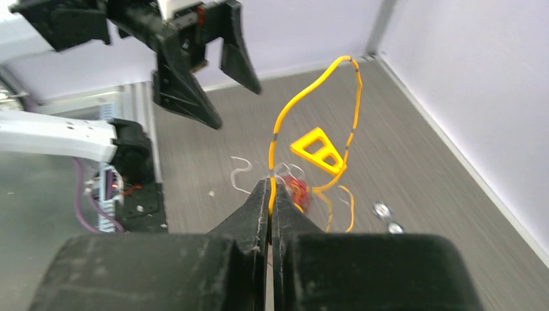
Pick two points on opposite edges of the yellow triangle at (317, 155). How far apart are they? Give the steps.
Physical span ≈ 11.4 cm
Opposite edges: (304, 135), (329, 173)
Apparent span = √((329 − 304)² + (173 − 135)²) = 45 px
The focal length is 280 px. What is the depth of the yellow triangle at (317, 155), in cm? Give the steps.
Depth = focal length × physical span ÷ apparent span = 280 × 11.4 ÷ 45 = 70.9 cm
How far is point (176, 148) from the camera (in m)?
0.678
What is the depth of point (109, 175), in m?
0.626
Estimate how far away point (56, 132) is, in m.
0.434
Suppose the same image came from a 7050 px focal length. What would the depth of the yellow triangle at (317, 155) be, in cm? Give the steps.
Depth = focal length × physical span ÷ apparent span = 7050 × 11.4 ÷ 45 = 1786.0 cm
